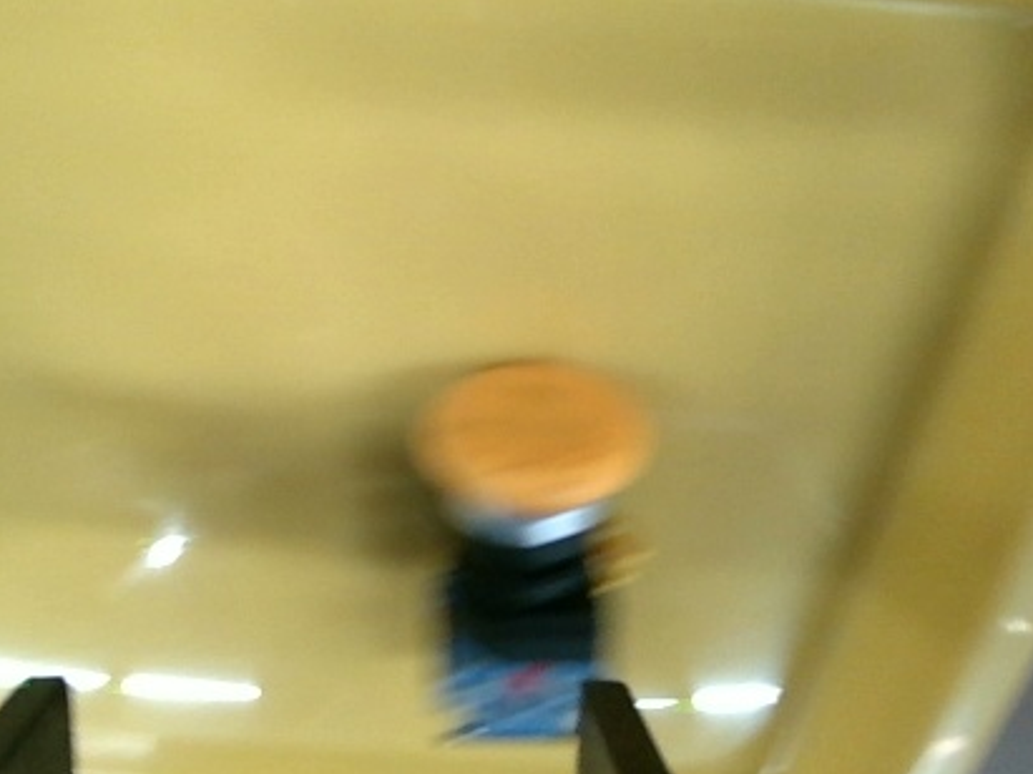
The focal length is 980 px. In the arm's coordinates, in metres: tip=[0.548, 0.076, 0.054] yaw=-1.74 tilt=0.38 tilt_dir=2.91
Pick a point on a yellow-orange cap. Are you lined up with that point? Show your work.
Yellow-orange cap: at (531, 486)
Spot straight below the gripper: (354, 509)
Gap right in the image: about 0.034 m
Gap up in the image: about 0.024 m
Image right, in the arm's axes = (cos(yaw), sin(yaw)) = (cos(-1.74), sin(-1.74)) = (-0.168, -0.986)
Image up, in the arm's axes = (-sin(yaw), cos(yaw)) = (0.986, -0.168)
Move = gap right * image right + gap up * image up = 0.034 * (-0.168, -0.986) + 0.024 * (0.986, -0.168) = (0.018, -0.038) m
Goal = tip + move = (0.548, 0.076) + (0.018, -0.038) = (0.566, 0.038) m
Length of the move = sqrt(0.018^2 + (-0.038)^2) = 0.042 m
Lined up (within 0.02 m)? 0.042 >= 0.02, so no
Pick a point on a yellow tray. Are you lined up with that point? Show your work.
Yellow tray: at (343, 131)
Spot straight below the gripper: (354, 509)
Gap right in the image: about 0.001 m
Gap up in the image: about 0.084 m
Image right, in the arm's axes = (cos(yaw), sin(yaw)) = (cos(-1.74), sin(-1.74)) = (-0.168, -0.986)
Image up, in the arm's axes = (-sin(yaw), cos(yaw)) = (0.986, -0.168)
Move = gap right * image right + gap up * image up = 0.001 * (-0.168, -0.986) + 0.084 * (0.986, -0.168) = (0.083, -0.015) m
Goal = tip + move = (0.548, 0.076) + (0.083, -0.015) = (0.631, 0.061) m
Length of the move = sqrt(0.083^2 + (-0.015)^2) = 0.084 m
Lined up (within 0.02 m)? 0.084 >= 0.02, so no
